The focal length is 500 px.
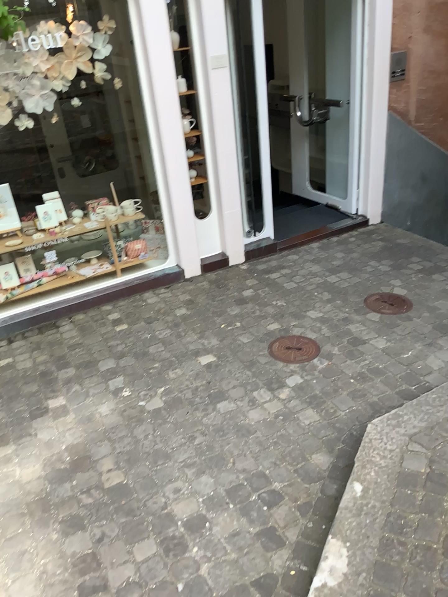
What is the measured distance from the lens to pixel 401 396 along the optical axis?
7.99ft

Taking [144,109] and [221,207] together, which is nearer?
[144,109]

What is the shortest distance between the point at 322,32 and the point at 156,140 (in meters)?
2.07

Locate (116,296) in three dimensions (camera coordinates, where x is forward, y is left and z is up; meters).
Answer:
(3.68, 0.79, -0.03)

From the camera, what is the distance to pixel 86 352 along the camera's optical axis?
3096mm

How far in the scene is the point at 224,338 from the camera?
3.11 metres

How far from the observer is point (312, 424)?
235 centimetres

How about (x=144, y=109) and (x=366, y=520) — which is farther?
(x=144, y=109)

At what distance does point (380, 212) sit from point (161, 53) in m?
2.56

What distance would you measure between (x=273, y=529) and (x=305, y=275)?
7.55 ft

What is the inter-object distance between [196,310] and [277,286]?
660 millimetres

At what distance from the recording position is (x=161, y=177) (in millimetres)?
3508

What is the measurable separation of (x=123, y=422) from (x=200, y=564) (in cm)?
89

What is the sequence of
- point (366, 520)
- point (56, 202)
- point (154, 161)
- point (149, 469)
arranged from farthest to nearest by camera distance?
point (56, 202), point (154, 161), point (149, 469), point (366, 520)

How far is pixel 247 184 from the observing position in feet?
13.2

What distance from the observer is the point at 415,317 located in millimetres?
3211

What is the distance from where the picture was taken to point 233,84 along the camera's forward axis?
364 cm

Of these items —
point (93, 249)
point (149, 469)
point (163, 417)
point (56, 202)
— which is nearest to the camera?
point (149, 469)

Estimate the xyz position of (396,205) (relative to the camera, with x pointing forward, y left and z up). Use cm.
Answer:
(470, -165, 82)

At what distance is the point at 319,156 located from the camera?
4789mm

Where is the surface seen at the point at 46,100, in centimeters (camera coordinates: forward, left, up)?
(310, 110, 120)

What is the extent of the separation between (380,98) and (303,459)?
3.21 m

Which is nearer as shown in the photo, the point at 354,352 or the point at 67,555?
the point at 67,555
